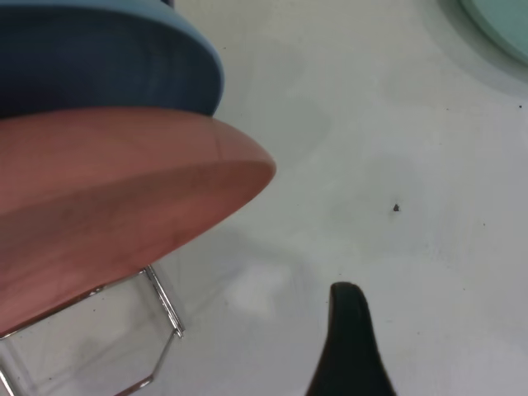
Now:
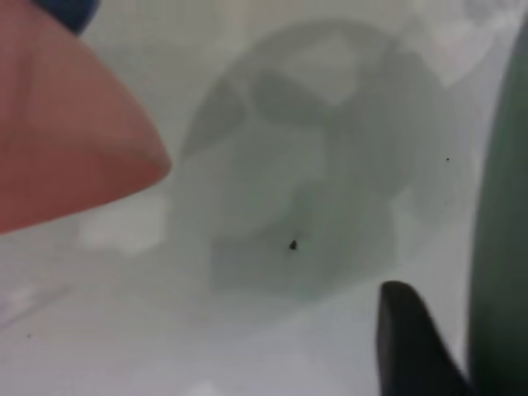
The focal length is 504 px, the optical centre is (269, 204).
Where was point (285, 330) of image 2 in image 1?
[406, 279]
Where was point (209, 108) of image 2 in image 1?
[304, 128]
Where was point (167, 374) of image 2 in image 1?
[322, 324]
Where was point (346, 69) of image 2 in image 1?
[405, 64]
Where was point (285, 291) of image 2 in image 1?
[398, 249]
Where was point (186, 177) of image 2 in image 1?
[301, 181]
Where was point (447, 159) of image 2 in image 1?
[520, 109]
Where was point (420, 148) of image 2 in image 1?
[491, 107]
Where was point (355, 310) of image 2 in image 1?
[465, 254]
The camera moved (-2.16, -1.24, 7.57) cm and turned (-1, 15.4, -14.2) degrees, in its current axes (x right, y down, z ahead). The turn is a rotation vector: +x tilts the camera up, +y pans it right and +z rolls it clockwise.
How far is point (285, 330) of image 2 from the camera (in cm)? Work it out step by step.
In image 1: (406, 279)
Lens distortion: small
With the camera's turn undone = (406, 279) rotated by (1, -15.4, 14.2) degrees = (248, 282)
Shift in y = 282 - 330 = -48 px
Pixels from centre = 282 - 204 = 78 px
Depth = (focal length * move down - pixels from centre * move ahead) / shift = (504 * (-1.24) - 78 * 7.57) / (-48) = (-624.96 - 590.46) / (-48) = -1215.42 / (-48) = 25.3 cm
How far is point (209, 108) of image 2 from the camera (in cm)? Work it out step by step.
In image 1: (304, 128)
Lens distortion: small
With the camera's turn undone = (304, 128) rotated by (1, -15.4, 14.2) degrees = (188, 112)
Shift in x = 188 - 209 = -21 px
Pixels from centre = 188 - 269 = -81 px
Depth = (focal length * move right - pixels from centre * move ahead) / shift = (504 * (-2.16) - (-81) * 7.57) / (-21) = (-1088.64 - (-613.17)) / (-21) = -475.47 / (-21) = 22.6 cm
